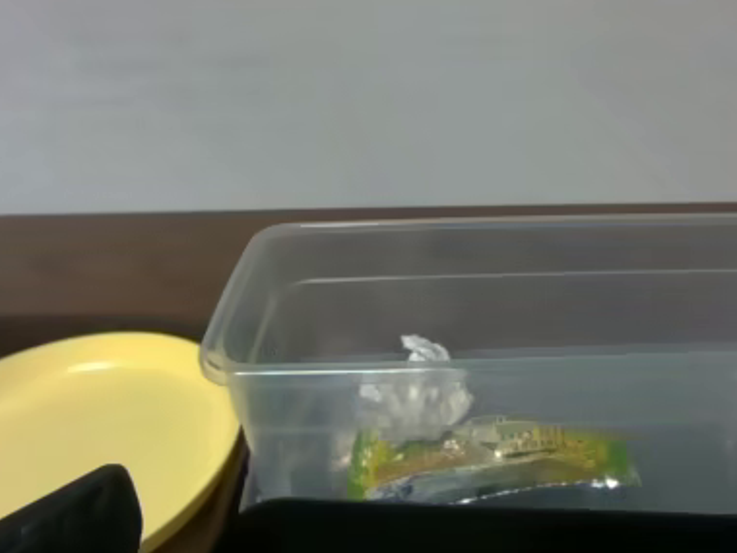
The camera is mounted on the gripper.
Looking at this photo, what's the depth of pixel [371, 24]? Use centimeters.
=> 54.7
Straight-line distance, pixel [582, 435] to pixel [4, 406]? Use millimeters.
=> 324
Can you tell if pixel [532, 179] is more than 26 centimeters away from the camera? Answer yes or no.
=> yes
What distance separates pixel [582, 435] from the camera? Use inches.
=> 10.6
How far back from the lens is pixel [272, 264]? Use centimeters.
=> 32.8
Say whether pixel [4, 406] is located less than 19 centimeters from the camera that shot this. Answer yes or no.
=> no
